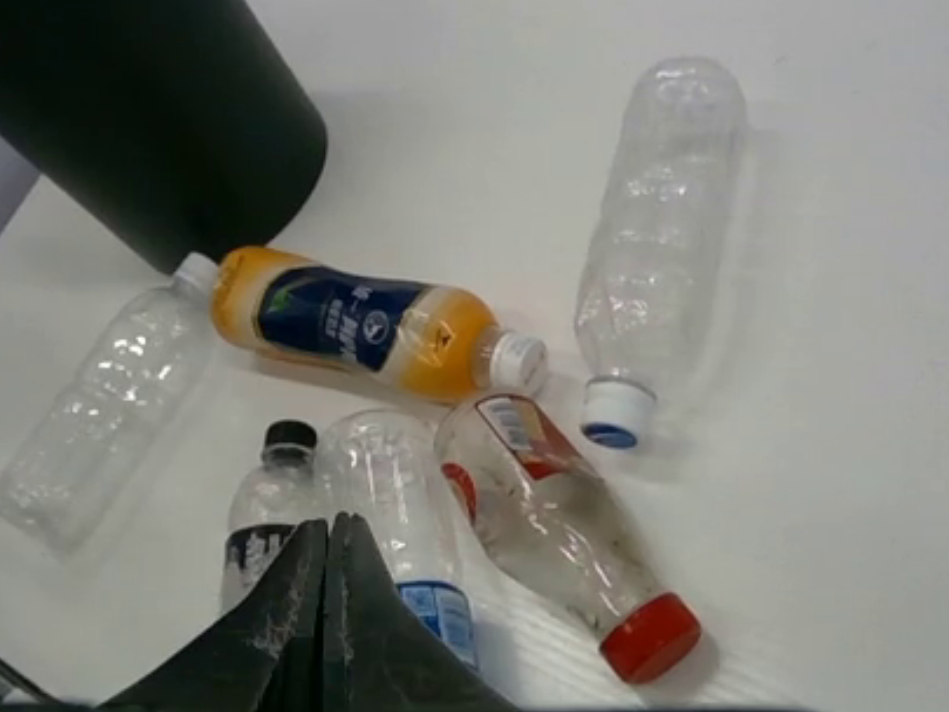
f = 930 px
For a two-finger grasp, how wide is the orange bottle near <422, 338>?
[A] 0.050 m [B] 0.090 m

A

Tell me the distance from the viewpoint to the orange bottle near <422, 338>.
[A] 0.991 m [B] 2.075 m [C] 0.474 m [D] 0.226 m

C

